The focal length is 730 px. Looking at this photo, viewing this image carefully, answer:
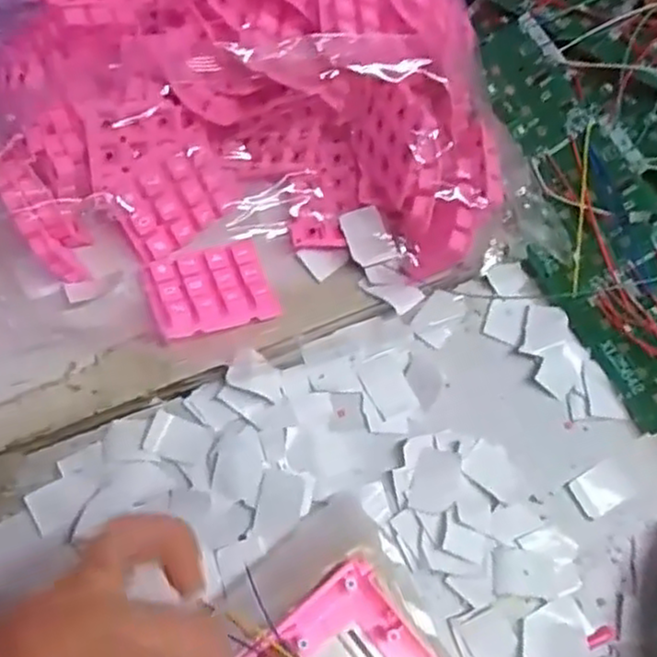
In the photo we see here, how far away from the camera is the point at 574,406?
375mm

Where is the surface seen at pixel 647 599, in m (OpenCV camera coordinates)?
(0.145, 0.123, 0.344)

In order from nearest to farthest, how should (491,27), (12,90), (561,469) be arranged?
1. (12,90)
2. (561,469)
3. (491,27)

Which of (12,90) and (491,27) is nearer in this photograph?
(12,90)

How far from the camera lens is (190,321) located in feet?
1.124

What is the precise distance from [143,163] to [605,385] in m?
0.257

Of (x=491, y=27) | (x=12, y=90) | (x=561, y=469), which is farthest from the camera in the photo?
(x=491, y=27)

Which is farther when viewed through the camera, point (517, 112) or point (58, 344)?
point (517, 112)

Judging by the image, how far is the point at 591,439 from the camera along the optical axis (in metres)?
0.371

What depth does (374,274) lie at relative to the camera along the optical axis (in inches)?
14.71

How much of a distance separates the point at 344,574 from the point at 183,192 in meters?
0.195

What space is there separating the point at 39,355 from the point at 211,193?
115 mm

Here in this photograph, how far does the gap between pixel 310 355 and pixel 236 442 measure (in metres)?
0.058

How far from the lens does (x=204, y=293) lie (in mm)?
354

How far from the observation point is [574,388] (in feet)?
1.237

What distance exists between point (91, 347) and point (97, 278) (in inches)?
1.53

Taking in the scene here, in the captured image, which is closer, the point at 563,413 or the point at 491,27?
the point at 563,413

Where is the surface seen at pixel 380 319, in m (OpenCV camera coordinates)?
(0.027, -0.005, 0.382)

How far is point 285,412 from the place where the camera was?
0.360 meters

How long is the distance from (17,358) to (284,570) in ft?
0.532

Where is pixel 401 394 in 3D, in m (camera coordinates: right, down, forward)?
(0.036, 0.033, 0.371)

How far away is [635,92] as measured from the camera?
1.262 feet

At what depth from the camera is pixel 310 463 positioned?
0.351m
